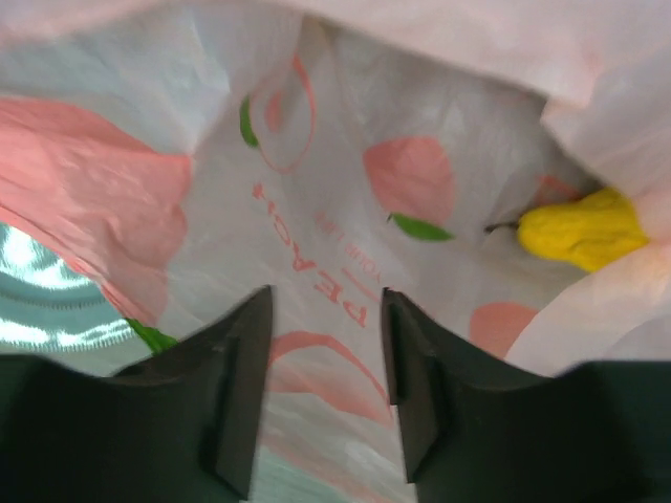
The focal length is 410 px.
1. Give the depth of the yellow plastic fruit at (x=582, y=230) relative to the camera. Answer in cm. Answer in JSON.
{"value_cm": 25.0}
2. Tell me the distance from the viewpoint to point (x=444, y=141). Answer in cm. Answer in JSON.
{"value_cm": 26.7}
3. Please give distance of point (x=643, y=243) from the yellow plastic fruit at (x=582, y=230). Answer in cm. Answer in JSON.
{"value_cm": 3.2}
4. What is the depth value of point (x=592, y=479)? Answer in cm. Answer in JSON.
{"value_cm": 3.7}
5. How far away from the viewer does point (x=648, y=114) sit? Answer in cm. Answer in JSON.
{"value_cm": 17.8}
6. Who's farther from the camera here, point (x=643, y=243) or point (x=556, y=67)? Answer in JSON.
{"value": "point (x=643, y=243)"}
